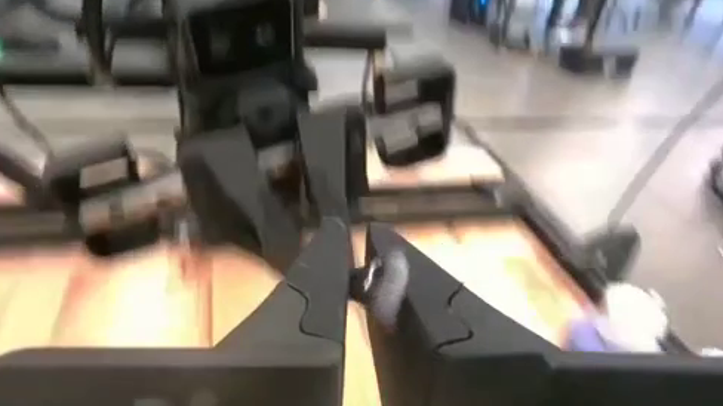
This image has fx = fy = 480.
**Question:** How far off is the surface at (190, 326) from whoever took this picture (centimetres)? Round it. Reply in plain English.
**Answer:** The surface at (190, 326) has a depth from the camera of 42 cm.

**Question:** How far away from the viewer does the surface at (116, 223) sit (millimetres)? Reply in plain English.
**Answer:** The surface at (116, 223) has a depth from the camera of 205 mm.

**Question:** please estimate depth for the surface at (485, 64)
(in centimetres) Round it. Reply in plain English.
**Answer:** From the lens, the surface at (485, 64) is about 407 cm away.

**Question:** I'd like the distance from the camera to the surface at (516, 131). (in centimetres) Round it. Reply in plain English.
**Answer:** Looking through the camera, the surface at (516, 131) is about 301 cm away.

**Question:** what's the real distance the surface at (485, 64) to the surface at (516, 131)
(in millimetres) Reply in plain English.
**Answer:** The actual distance between the surface at (485, 64) and the surface at (516, 131) is close to 1275 mm.

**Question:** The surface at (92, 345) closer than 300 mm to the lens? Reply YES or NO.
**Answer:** NO

